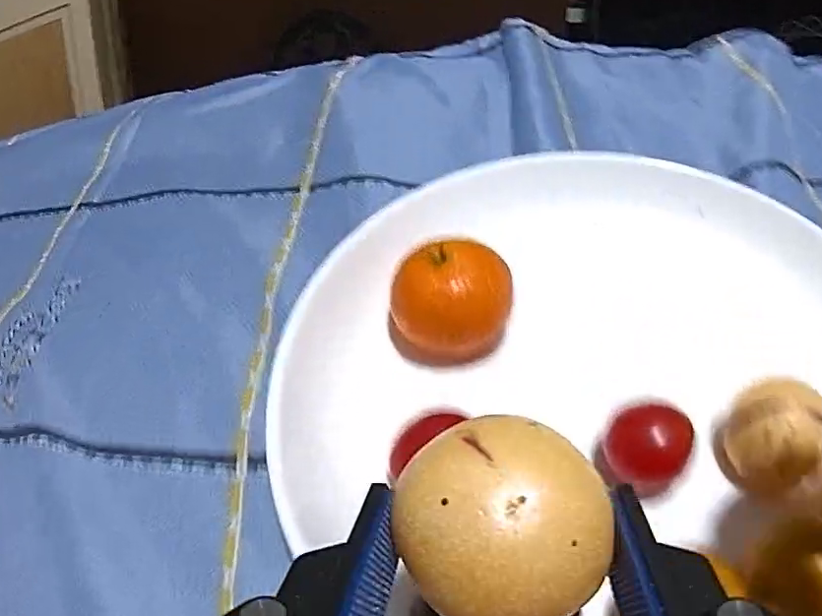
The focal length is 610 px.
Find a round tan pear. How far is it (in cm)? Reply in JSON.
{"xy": [504, 526], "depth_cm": 9.7}
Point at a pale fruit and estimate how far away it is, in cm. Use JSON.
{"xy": [772, 433], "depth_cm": 18.4}
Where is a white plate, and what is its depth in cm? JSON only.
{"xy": [755, 236], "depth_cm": 26.3}
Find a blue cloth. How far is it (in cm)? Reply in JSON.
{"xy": [115, 315], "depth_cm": 24.5}
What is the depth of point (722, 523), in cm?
19.4
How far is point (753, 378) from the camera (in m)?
0.233
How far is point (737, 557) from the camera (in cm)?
18.6
